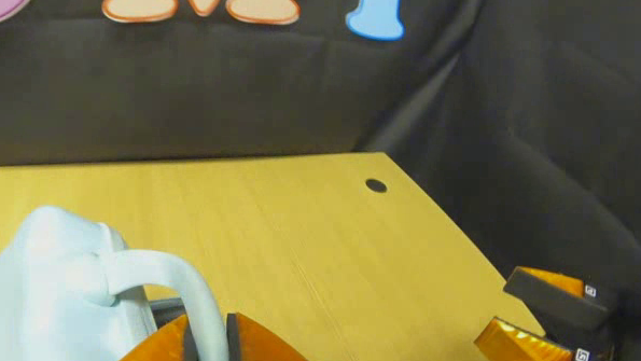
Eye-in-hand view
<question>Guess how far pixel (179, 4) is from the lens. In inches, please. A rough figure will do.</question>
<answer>approx. 17 inches</answer>
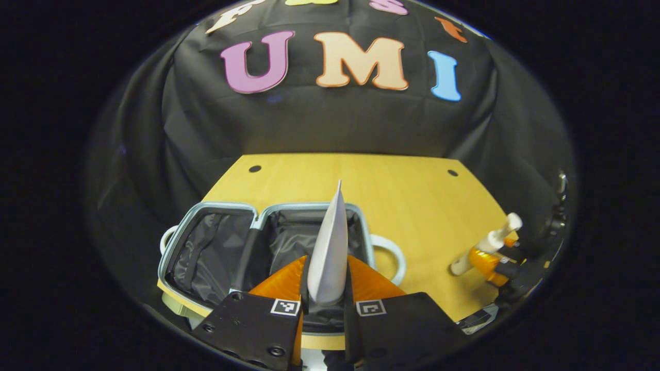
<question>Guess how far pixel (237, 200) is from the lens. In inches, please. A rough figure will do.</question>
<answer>approx. 18 inches</answer>
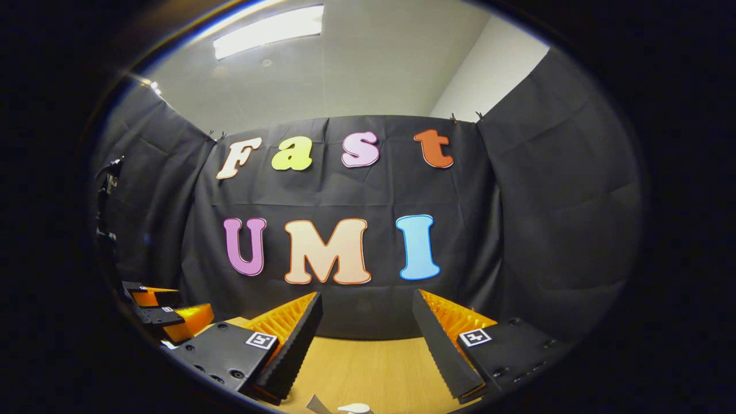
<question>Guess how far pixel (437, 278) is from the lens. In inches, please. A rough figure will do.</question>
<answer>approx. 28 inches</answer>
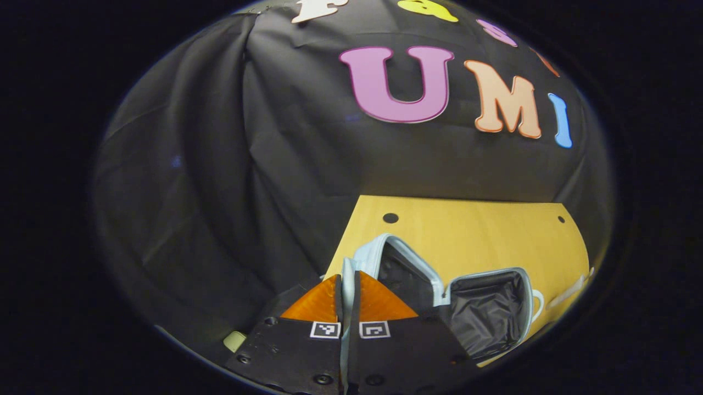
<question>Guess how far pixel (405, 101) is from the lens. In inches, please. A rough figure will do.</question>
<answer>approx. 16 inches</answer>
